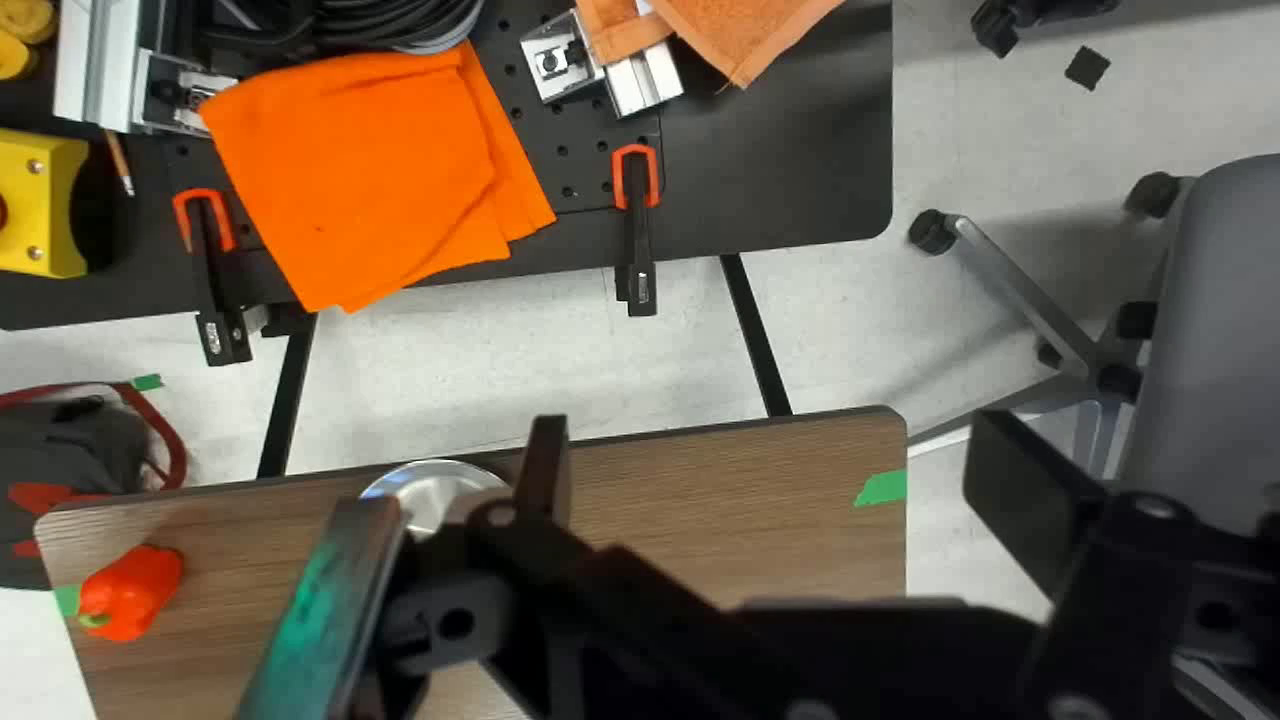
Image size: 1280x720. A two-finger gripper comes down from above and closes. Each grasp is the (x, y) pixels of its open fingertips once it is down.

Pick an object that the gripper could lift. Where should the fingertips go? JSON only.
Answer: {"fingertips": [[606, 228], [663, 225]]}

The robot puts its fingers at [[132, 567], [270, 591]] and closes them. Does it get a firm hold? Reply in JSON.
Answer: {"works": false, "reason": "finger_hits_object"}

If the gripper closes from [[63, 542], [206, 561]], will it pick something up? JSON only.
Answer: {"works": false, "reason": "slips"}

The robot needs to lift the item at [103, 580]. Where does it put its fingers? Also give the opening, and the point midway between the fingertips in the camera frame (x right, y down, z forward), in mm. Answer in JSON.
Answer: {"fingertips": [[84, 558], [176, 620]], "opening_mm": 70, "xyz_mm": [-339, 152, 490]}

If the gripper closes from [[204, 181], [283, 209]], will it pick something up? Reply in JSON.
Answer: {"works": false, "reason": "slips"}

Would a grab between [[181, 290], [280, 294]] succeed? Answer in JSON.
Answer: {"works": true}

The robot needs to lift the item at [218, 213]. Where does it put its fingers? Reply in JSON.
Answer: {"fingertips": [[174, 296], [275, 277]]}

